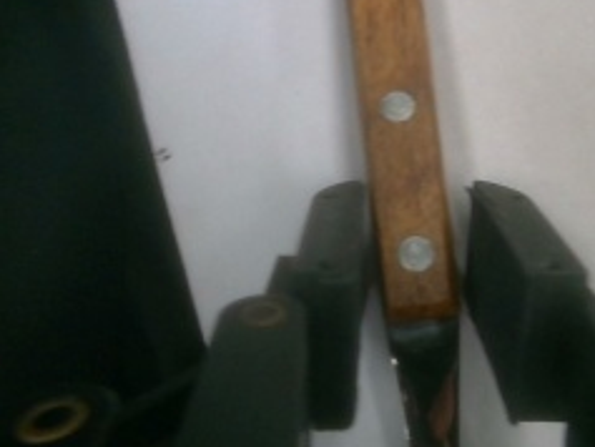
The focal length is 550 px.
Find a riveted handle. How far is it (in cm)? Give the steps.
Position in the image: (390, 33)
Opposite edges: (360, 106), (432, 97)
Size in pixels = √((432 - 360)² + (106 - 97)²) = 73 px
True size ≈ 1.3 cm
Depth = focal length × true size / size in pixels = 550 × 1.3 / 73 = 9.8 cm
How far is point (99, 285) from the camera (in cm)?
11.1
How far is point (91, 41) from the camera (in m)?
0.118
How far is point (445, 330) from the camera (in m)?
0.082
